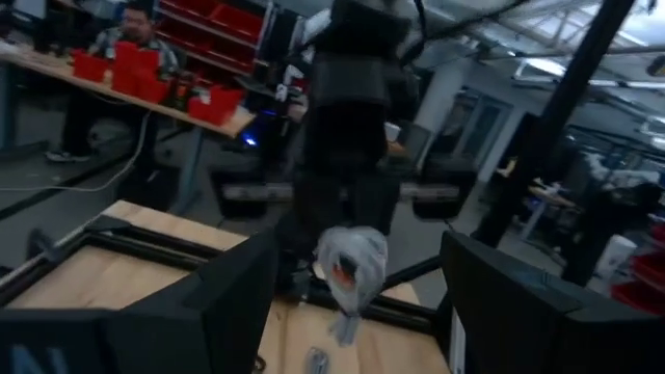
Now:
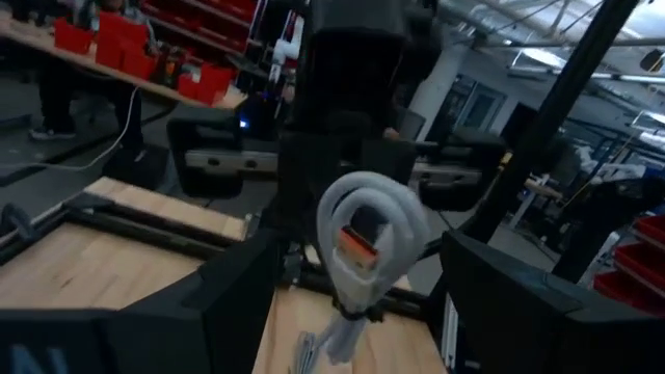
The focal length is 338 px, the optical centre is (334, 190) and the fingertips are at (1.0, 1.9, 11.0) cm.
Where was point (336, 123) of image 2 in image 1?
[336, 163]
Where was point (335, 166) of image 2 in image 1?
[336, 195]
